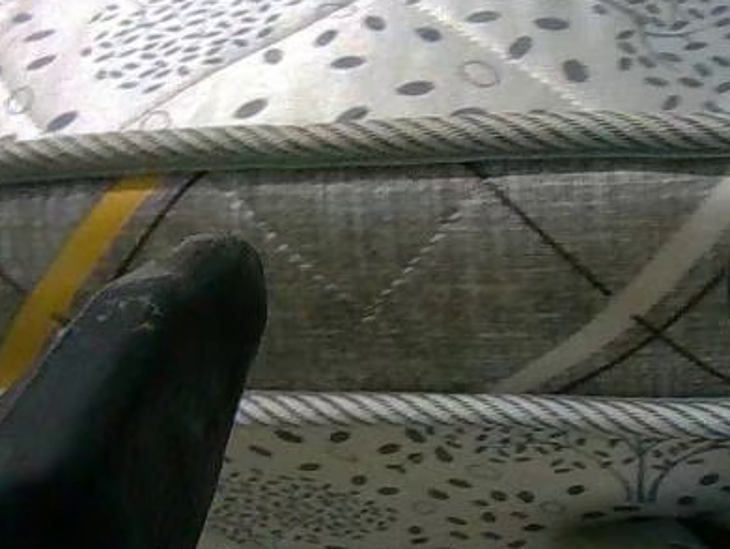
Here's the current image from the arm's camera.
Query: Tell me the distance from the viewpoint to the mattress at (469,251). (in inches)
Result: It's 7.0 inches away.
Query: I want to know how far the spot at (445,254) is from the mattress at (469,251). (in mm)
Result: About 6 millimeters, straight-line.
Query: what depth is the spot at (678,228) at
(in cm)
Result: Roughly 16.2 centimeters.
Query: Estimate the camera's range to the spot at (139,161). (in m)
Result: 0.194 meters.
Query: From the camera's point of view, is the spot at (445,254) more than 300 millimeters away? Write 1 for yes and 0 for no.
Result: 0
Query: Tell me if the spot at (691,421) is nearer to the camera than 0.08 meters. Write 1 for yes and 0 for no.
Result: 0
